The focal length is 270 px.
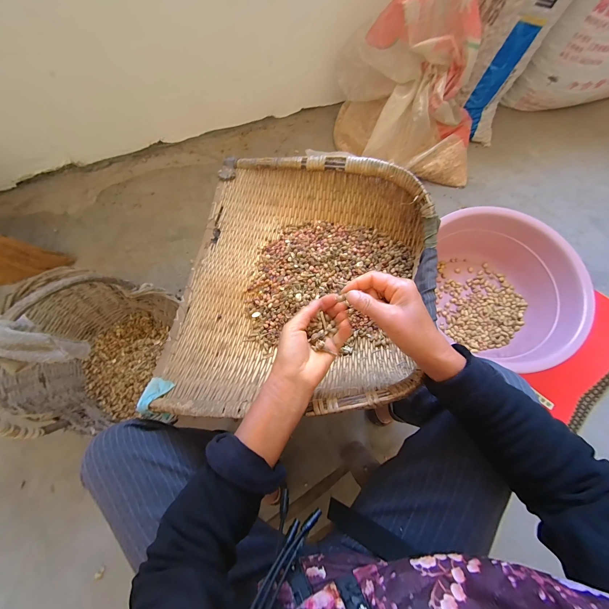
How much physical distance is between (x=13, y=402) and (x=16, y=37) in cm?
97.7

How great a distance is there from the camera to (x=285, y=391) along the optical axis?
30.6 centimetres

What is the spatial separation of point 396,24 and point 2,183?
148.1cm

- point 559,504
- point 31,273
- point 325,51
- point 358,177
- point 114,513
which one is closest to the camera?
point 559,504

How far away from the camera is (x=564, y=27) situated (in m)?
0.88

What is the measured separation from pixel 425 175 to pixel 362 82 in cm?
39.9

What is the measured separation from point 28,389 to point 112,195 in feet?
2.38

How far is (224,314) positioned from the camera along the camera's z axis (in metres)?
0.53

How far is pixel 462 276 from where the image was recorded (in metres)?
0.89

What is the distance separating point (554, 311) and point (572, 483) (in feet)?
2.17

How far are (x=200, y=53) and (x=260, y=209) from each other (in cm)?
82.7

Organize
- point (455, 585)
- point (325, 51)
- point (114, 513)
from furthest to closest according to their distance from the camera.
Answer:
point (325, 51), point (114, 513), point (455, 585)

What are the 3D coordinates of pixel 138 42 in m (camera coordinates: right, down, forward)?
(-0.552, -0.869, 0.898)

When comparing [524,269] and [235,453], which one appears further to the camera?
[524,269]

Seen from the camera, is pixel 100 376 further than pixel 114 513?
Yes

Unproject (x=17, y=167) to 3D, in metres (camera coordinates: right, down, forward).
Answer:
(-1.050, -0.502, 0.990)

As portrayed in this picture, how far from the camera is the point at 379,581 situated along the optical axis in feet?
0.86

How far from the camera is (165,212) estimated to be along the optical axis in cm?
103.2

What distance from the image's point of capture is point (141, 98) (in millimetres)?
975

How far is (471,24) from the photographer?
0.77 m

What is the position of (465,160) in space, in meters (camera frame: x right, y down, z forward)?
(0.598, -0.535, 1.006)

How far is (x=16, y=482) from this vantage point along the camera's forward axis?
2.501 feet

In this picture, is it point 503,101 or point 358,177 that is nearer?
point 358,177
